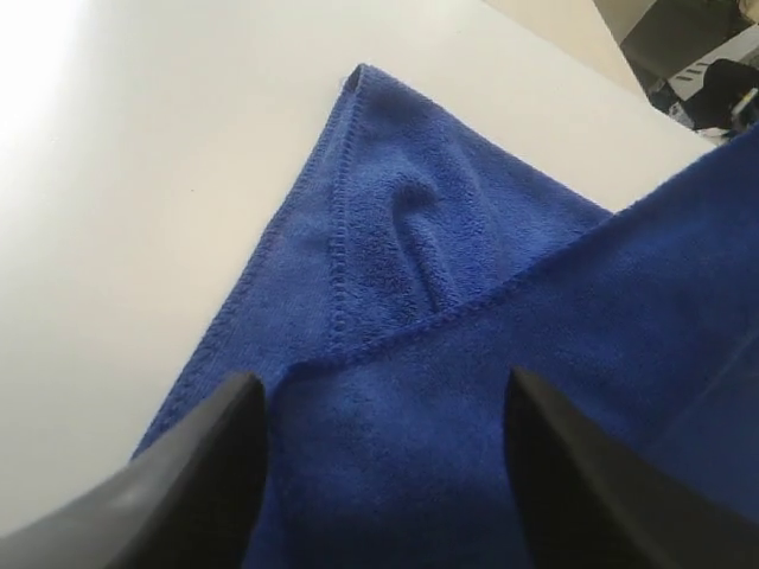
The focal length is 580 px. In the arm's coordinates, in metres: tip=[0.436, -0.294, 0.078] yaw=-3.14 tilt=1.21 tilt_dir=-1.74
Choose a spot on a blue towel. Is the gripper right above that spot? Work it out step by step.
Blue towel: pixel (422, 266)
Where the gripper would land: (314, 495)
Error right in the image: about 0.038 m
Error up in the image: about 0.102 m
Image right, in the arm's axes = (cos(yaw), sin(yaw)) = (cos(-3.14), sin(-3.14)) = (-1.000, -0.002)
Image up, in the arm's axes = (-sin(yaw), cos(yaw)) = (0.002, -1.000)
Move = error right * image right + error up * image up = 0.038 * (-1.000, -0.002) + 0.102 * (0.002, -1.000) = (-0.038, -0.102) m
Goal = tip + move = (0.436, -0.294) + (-0.038, -0.102) = (0.398, -0.396) m
Distance to move = sqrt((-0.038)^2 + (-0.102)^2) = 0.109 m
Lined up (within 0.02 m)? 0.109 >= 0.02, so no
